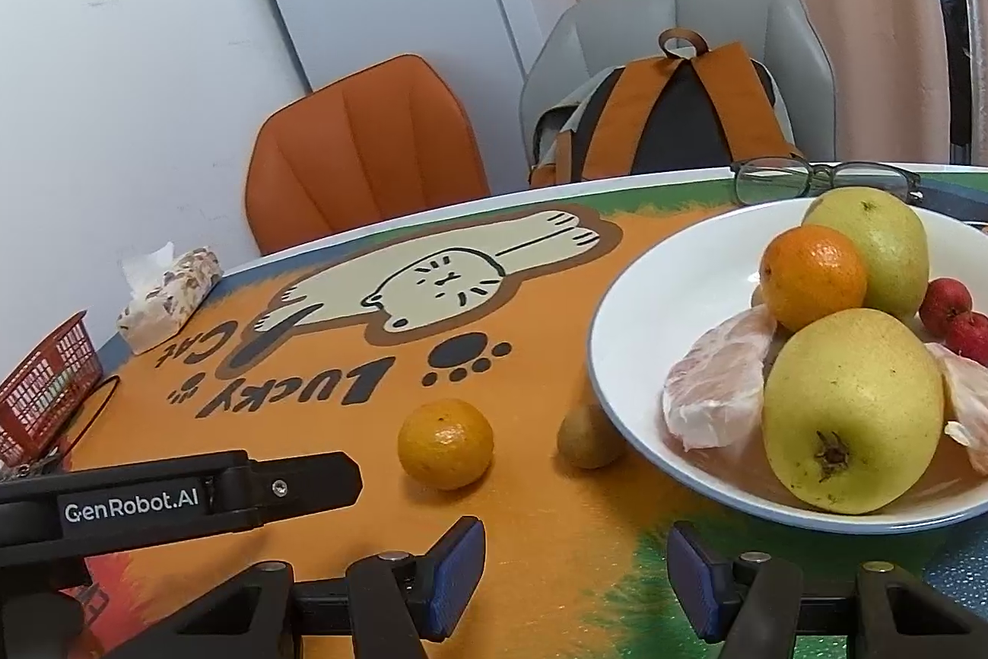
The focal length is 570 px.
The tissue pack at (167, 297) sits 19.9 inches from the camera.
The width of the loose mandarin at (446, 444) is 1.6 inches.
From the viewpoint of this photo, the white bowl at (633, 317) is 9.7 inches away.
